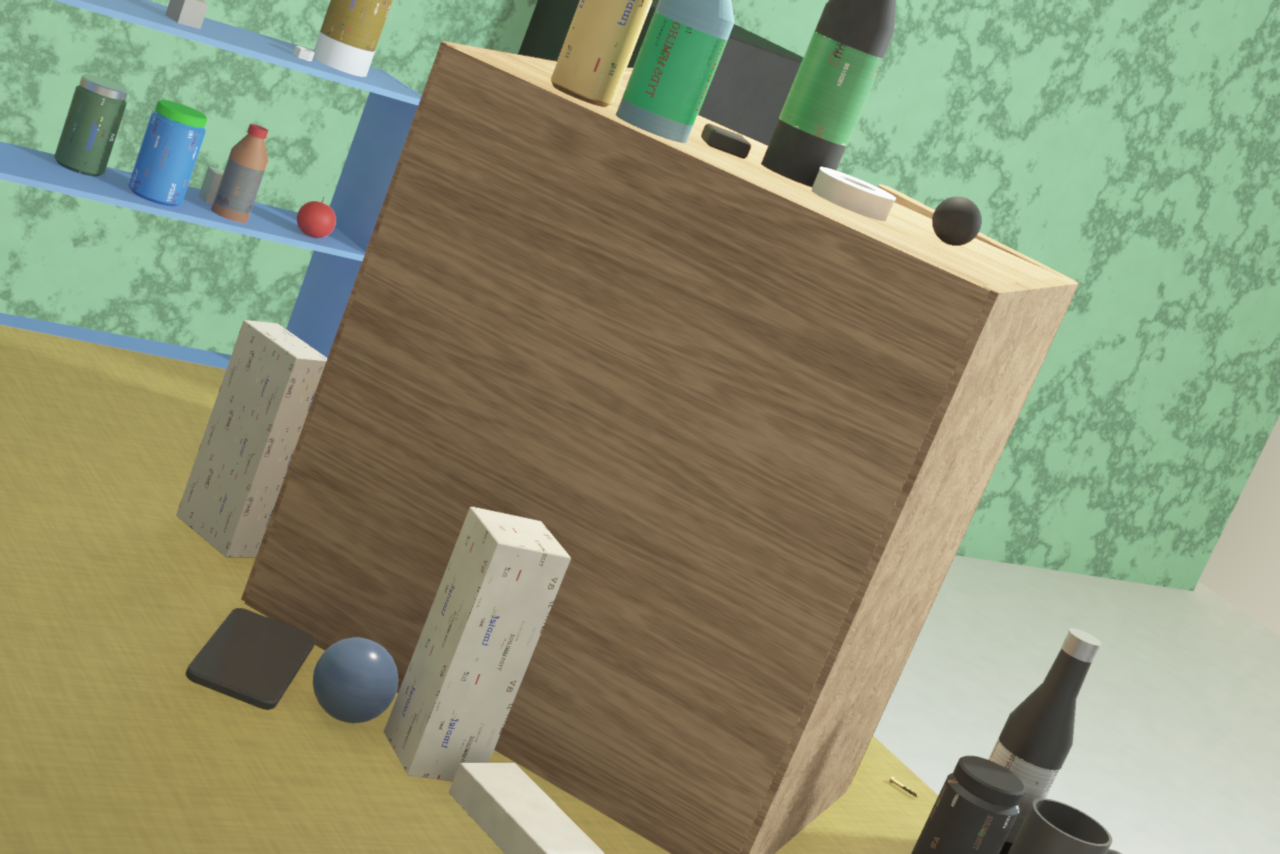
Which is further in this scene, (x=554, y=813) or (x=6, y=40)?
(x=6, y=40)

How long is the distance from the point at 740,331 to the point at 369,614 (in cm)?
40.7

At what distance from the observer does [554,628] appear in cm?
159.6

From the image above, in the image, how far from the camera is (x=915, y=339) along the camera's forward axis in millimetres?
1458

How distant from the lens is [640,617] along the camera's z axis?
5.135ft

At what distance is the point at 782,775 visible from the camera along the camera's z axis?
153.4 cm

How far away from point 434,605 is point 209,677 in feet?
0.592

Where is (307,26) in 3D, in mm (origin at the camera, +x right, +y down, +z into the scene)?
(-693, -835, 4168)

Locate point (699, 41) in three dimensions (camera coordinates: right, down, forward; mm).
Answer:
(46, -295, 1532)

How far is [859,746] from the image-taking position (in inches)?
69.96

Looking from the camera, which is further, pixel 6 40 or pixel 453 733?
pixel 6 40

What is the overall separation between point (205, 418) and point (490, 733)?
28.16 inches

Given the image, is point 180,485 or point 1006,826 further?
point 180,485

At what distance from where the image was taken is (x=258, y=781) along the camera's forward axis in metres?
1.432

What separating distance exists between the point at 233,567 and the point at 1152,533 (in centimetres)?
514.2

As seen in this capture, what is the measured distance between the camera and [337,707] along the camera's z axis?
1544 millimetres

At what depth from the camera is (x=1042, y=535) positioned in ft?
20.325

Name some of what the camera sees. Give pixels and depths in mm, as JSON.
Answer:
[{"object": "ball", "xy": [956, 221], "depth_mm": 1583}, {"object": "box", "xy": [250, 438], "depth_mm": 1774}]
